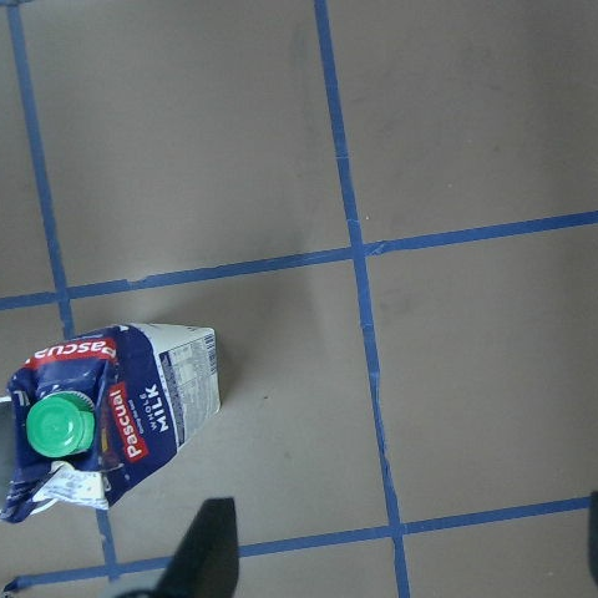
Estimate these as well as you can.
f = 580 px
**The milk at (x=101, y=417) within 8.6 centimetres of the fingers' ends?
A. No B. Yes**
A

